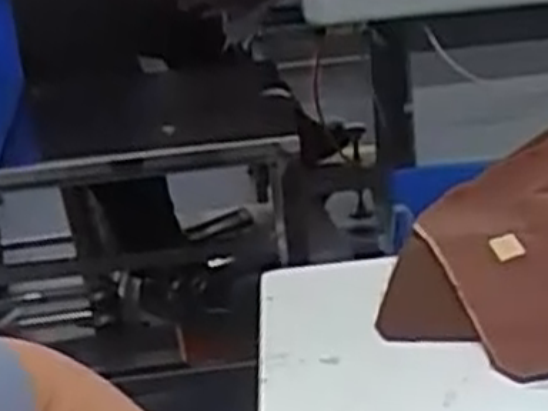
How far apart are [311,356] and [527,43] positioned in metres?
1.151

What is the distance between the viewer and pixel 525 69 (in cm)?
164.4

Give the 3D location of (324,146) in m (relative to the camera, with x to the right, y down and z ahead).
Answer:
(0.106, -0.123, 2.246)

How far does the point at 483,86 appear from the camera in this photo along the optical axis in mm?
1642

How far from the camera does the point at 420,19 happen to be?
4.788ft

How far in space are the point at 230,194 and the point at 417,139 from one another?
2.343 feet

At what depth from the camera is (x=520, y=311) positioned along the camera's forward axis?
0.510m

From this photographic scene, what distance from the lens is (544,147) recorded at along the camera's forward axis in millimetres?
651

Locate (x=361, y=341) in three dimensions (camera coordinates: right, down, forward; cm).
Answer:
(4.2, 6.6, 51.9)

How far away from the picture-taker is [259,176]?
8.018 feet

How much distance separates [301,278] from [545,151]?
17.3cm

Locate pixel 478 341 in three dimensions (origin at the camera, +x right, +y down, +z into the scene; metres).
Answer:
(0.094, 0.063, 0.494)

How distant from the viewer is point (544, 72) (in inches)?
64.97

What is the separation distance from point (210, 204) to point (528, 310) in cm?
209.9

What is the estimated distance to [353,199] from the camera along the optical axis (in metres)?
2.452

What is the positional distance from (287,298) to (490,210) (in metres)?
0.132

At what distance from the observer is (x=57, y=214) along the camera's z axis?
2062 mm

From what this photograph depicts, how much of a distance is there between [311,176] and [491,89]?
2.615ft
